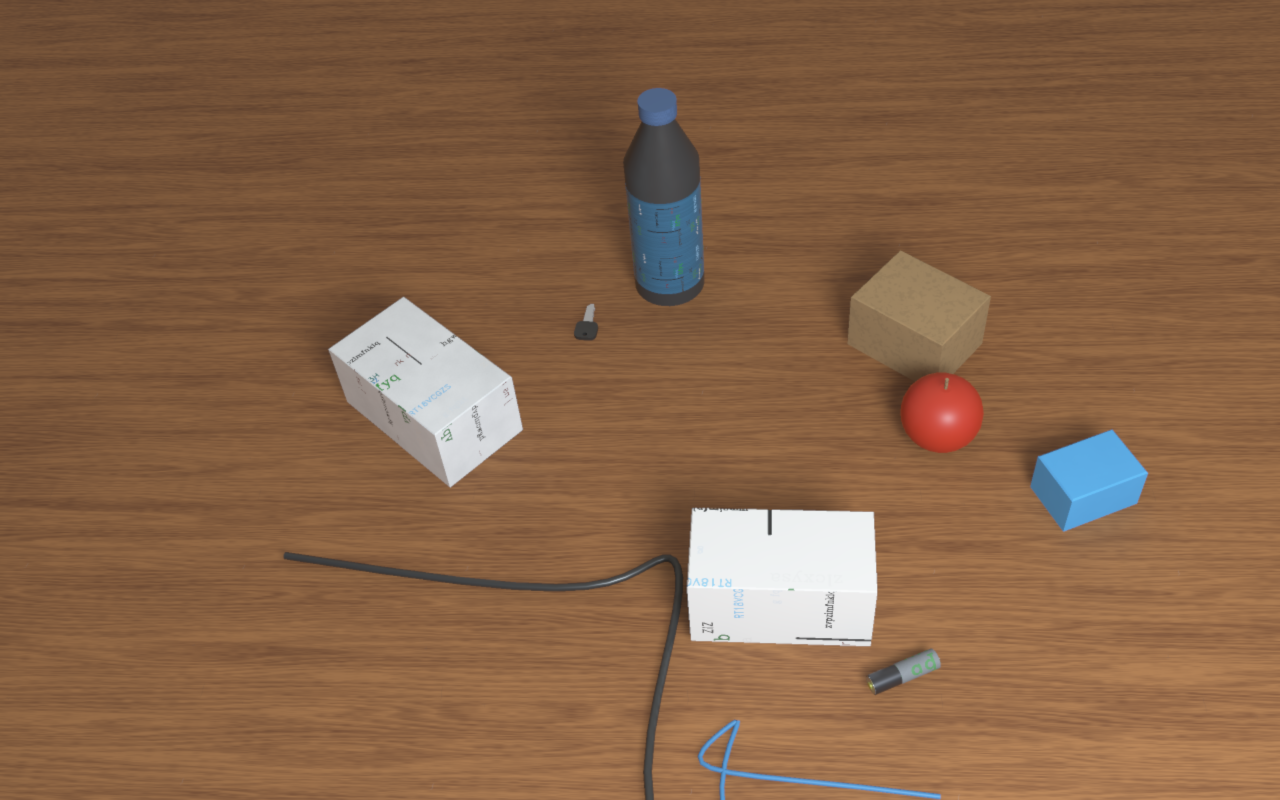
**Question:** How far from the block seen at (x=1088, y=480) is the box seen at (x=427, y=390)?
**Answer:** 494 mm

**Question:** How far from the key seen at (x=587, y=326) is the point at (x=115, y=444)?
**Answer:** 401 mm

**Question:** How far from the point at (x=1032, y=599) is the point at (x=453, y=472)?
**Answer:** 441 mm

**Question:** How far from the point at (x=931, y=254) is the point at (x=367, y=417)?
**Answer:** 507 mm

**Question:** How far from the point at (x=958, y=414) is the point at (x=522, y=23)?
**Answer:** 718 mm

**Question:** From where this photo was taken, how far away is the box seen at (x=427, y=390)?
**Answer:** 1027 mm

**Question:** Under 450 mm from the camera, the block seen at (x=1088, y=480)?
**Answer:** no

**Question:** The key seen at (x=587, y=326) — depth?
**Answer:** 1146 mm

